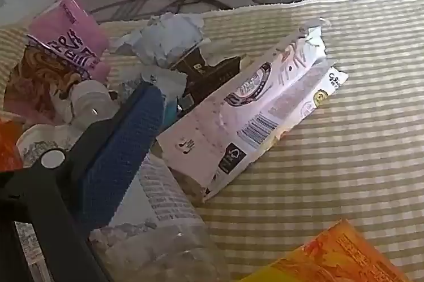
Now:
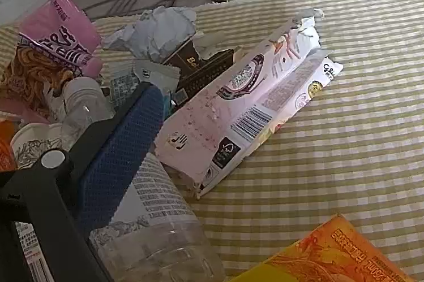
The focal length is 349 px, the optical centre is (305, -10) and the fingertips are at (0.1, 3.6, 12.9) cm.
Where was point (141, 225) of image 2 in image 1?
[149, 227]
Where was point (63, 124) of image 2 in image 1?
[70, 126]
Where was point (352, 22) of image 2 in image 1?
[357, 32]
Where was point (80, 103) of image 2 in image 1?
[88, 106]
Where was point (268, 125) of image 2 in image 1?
[274, 132]
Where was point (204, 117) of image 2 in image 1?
[211, 123]
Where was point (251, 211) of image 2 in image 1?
[256, 216]
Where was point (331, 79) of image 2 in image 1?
[336, 88]
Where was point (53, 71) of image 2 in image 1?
[60, 73]
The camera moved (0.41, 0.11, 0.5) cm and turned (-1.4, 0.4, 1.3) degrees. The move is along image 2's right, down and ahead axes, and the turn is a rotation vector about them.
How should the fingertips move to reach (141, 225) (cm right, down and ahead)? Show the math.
Same point in image 1: (149, 227)
Lens distortion: too large to triangulate
Depth by eye ≈ 12.2 cm
Right of the camera ≈ -7.6 cm
Down from the camera ≈ 11.0 cm
From the fingertips = (right, down, depth) - fingertips = (-7.6, 11.0, 12.2) - (0.1, 3.6, 12.9) = (-7.7, 7.4, -0.7) cm
Would closing now pinch that exact spot? no
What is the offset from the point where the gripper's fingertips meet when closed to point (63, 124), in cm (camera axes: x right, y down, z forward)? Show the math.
Same point in image 1: (70, 126)
Lens distortion: too large to triangulate
Depth by eye ≈ 19.2 cm
Right of the camera ≈ -17.4 cm
Down from the camera ≈ 9.6 cm
From the fingertips = (right, down, depth) - fingertips = (-17.4, 9.6, 19.2) - (0.1, 3.6, 12.9) = (-17.5, 6.0, 6.3) cm
Would closing now pinch that exact spot? no
